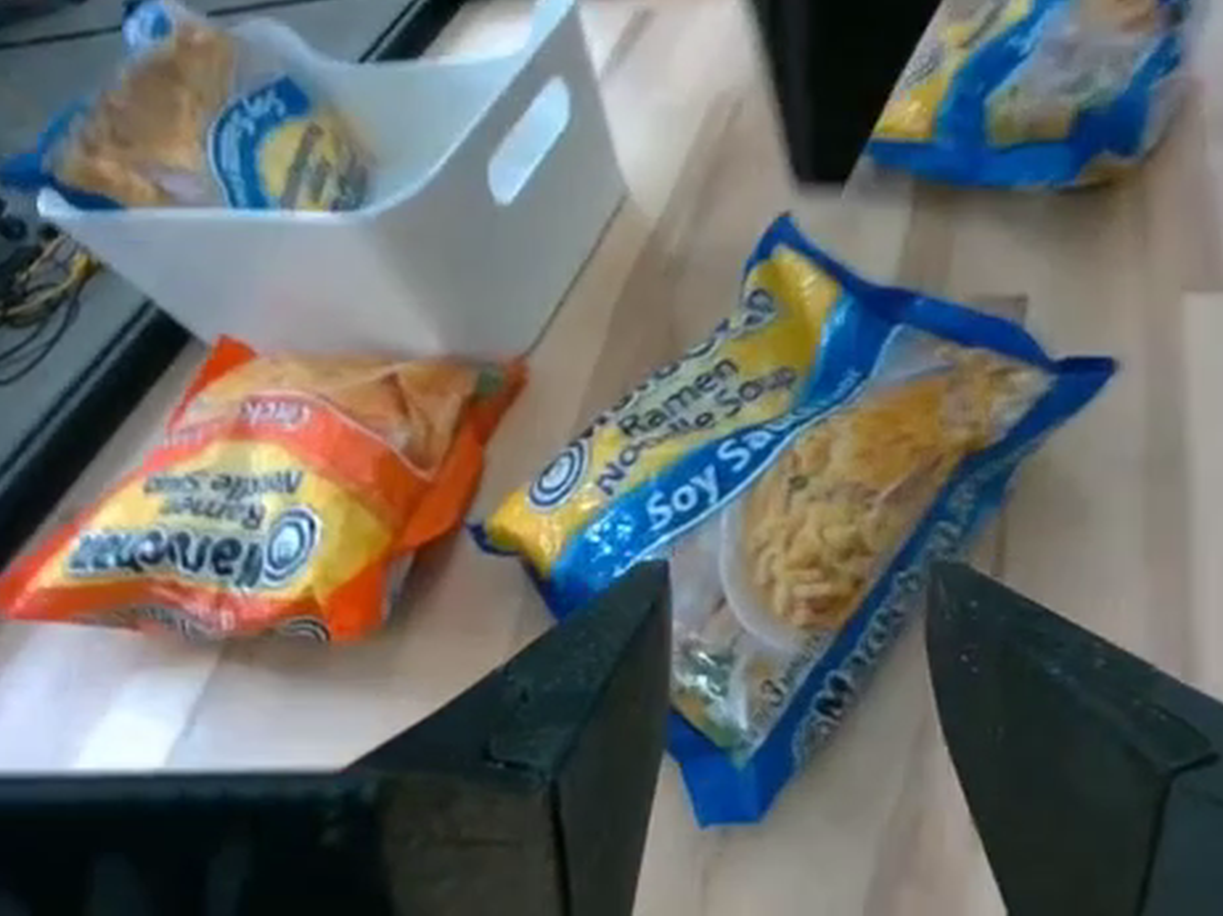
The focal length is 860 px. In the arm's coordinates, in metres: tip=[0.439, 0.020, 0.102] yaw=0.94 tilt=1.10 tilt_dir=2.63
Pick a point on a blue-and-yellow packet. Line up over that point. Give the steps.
Blue-and-yellow packet: pixel (795, 467)
Where the gripper would land: (888, 852)
Gap right in the picture: about -0.008 m
Gap up in the picture: about 0.074 m
Picture right, in the arm's axes = (cos(yaw), sin(yaw)) = (cos(0.94), sin(0.94)) = (0.590, 0.808)
Picture up, in the arm's axes = (-sin(yaw), cos(yaw)) = (-0.808, 0.590)
Move = gap right * picture right + gap up * picture up = -0.008 * (0.590, 0.808) + 0.074 * (-0.808, 0.590) = (-0.065, 0.037) m
New position = tip + move = (0.439, 0.020) + (-0.065, 0.037) = (0.374, 0.057) m
Length of the move = sqrt((-0.065)^2 + 0.037^2) = 0.075 m
Lined up already (within 0.02 m)? 0.075 >= 0.02, so no
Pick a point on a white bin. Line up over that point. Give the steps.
White bin: pixel (435, 271)
Where the gripper would land: (888, 852)
Gap right in the picture: about -0.116 m
Gap up in the picture: about 0.165 m
Picture right, in the arm's axes = (cos(yaw), sin(yaw)) = (cos(0.94), sin(0.94)) = (0.590, 0.808)
Picture up, in the arm's axes = (-sin(yaw), cos(yaw)) = (-0.808, 0.590)
Move = gap right * picture right + gap up * picture up = -0.116 * (0.590, 0.808) + 0.165 * (-0.808, 0.590) = (-0.202, 0.004) m
New position = tip + move = (0.439, 0.020) + (-0.202, 0.004) = (0.237, 0.024) m
Length of the move = sqrt((-0.202)^2 + 0.004^2) = 0.202 m
Lined up already (within 0.02 m)? 0.202 >= 0.02, so no
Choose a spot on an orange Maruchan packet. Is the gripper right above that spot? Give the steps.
Orange Maruchan packet: pixel (305, 475)
Where the gripper would land: (888, 852)
Gap right in the picture: about -0.152 m
Gap up in the picture: about 0.103 m
Picture right, in the arm's axes = (cos(yaw), sin(yaw)) = (cos(0.94), sin(0.94)) = (0.590, 0.808)
Picture up, in the arm's axes = (-sin(yaw), cos(yaw)) = (-0.808, 0.590)
Move = gap right * picture right + gap up * picture up = -0.152 * (0.590, 0.808) + 0.103 * (-0.808, 0.590) = (-0.173, -0.062) m
New position = tip + move = (0.439, 0.020) + (-0.173, -0.062) = (0.266, -0.042) m
Length of the move = sqrt((-0.173)^2 + (-0.062)^2) = 0.184 m
Lined up (within 0.02 m)? 0.184 >= 0.02, so no
